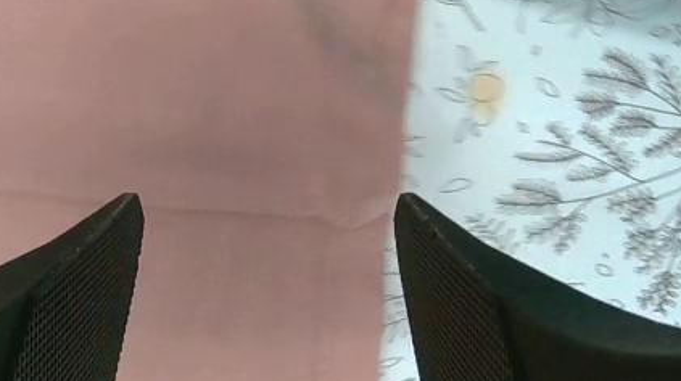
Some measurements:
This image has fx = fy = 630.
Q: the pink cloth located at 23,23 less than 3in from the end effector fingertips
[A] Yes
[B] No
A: [B] No
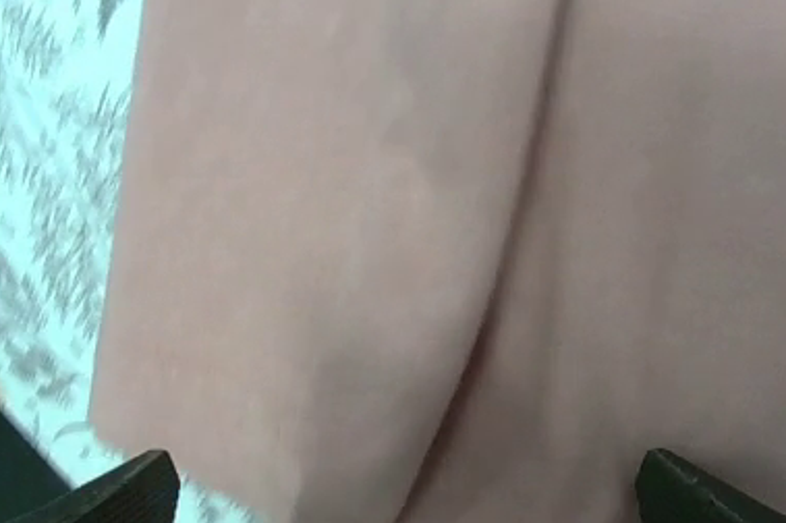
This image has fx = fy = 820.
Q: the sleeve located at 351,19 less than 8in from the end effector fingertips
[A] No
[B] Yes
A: [B] Yes
